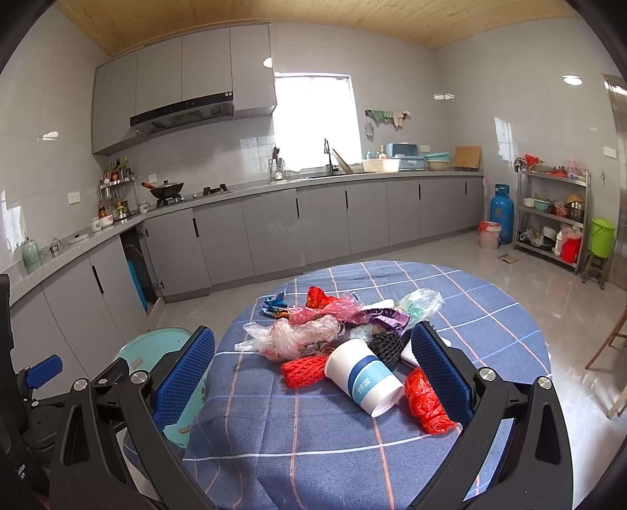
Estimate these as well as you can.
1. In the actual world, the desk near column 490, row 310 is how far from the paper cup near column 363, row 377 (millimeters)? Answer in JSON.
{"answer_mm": 324}
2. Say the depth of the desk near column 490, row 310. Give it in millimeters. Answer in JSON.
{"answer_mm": 370}
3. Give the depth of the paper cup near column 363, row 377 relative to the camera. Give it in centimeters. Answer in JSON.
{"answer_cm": 23.9}
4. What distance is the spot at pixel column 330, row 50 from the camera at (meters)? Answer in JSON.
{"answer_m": 2.034}
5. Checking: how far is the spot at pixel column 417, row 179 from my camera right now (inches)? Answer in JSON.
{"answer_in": 85.7}
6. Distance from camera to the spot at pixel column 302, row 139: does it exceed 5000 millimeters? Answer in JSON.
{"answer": false}
